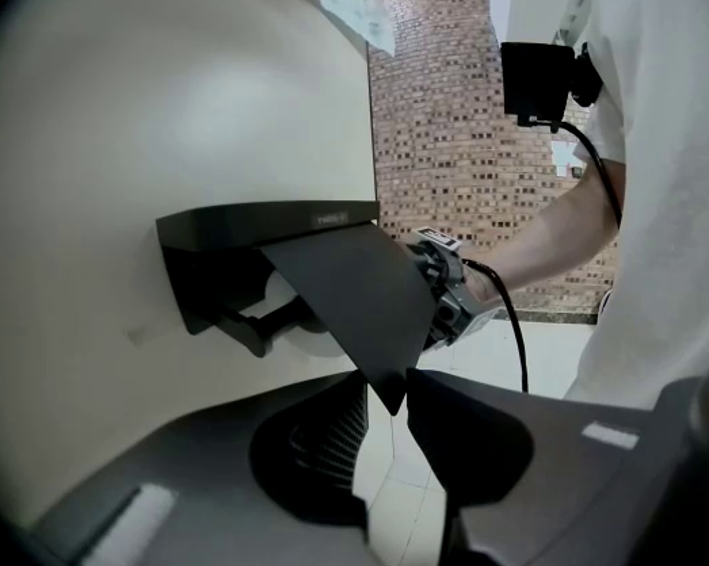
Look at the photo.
(1) For the surface at (x=467, y=366) and the surface at (x=382, y=287), whose distance to the camera is larger?
Solution: The surface at (x=467, y=366)
(2) At what distance from the camera does the surface at (x=547, y=354) appear?
Solution: 1182 mm
(3) In this picture, how far from the camera is the surface at (x=343, y=138)?
Solution: 309 mm
(4) What distance is the surface at (x=313, y=132) from the camera at?
Solution: 249 mm
(5) Distance, the surface at (x=382, y=287) to the surface at (x=313, y=132)?
Solution: 259 mm
(6) Length of the straight line joining the surface at (x=467, y=366) and the surface at (x=343, y=138)?
Solution: 1623 mm
(7) How far is the surface at (x=481, y=271) from where the picture was taken?
Solution: 257 mm
(8) The surface at (x=530, y=303): less than 3000 mm from camera?
Solution: Yep
